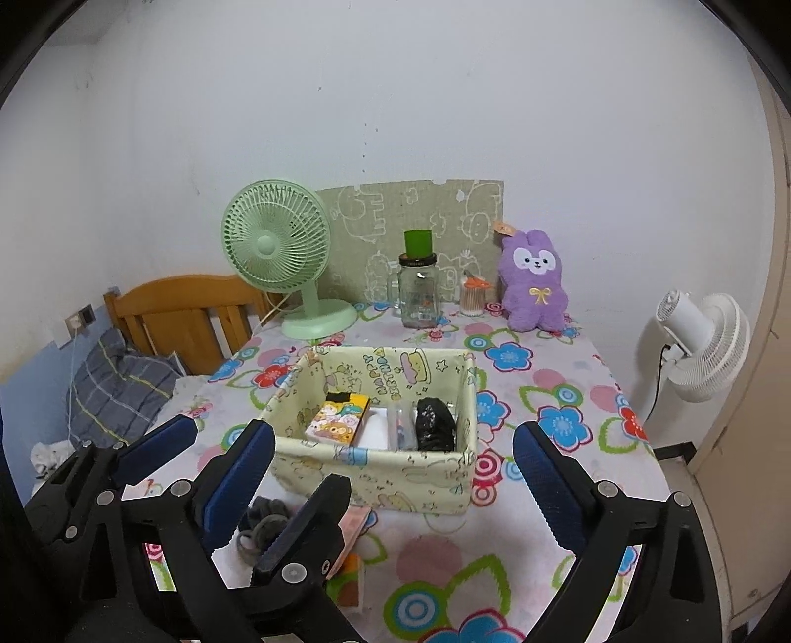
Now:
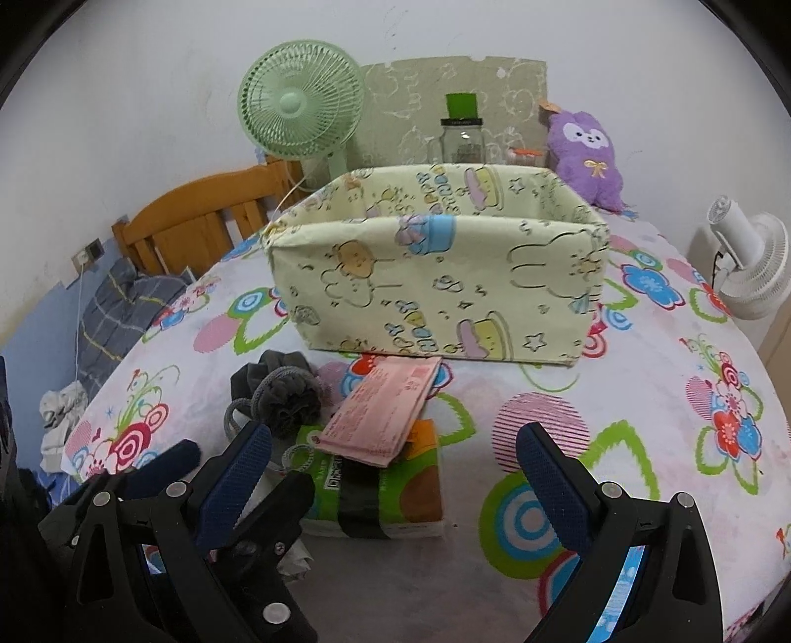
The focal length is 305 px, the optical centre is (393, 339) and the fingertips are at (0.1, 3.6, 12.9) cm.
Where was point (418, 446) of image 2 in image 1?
[348, 568]
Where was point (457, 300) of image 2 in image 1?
[375, 485]
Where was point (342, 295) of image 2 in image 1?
[305, 474]
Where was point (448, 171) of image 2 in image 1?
[387, 354]
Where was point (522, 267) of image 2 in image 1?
[413, 475]
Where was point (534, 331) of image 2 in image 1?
[428, 501]
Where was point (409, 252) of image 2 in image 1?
[342, 463]
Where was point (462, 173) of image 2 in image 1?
[398, 357]
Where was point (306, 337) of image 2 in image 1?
[283, 486]
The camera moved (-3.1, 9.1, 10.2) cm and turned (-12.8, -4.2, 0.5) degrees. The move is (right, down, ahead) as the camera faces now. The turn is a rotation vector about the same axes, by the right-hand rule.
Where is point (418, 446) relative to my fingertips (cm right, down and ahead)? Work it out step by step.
In image 1: (348, 568)
Lens distortion: too large to triangulate
Depth ≈ 13.3 cm
Right of the camera ≈ 1.2 cm
Down from the camera ≈ 4.9 cm
Offset = (right, down, depth) − fingertips = (1.2, 4.9, 13.3) − (0.1, 3.6, 12.9) = (1.1, 1.3, 0.4) cm
Between the fingers? maybe
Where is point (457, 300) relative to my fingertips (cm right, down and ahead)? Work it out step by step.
In image 1: (375, 485)
Lens distortion: too large to triangulate
Depth ≈ 16.3 cm
Right of the camera = (x − centre x) × depth ÷ focal length = (457 − 393) × 16.3 ÷ 305 = 3.4 cm
Down from the camera = (y − centre y) × depth ÷ focal length = (300 − 339) × 16.3 ÷ 305 = -2.1 cm
Offset = (right, down, depth) − fingertips = (3.4, -2.1, 16.3) − (0.1, 3.6, 12.9) = (3.3, -5.7, 3.4) cm
Between the fingers? no
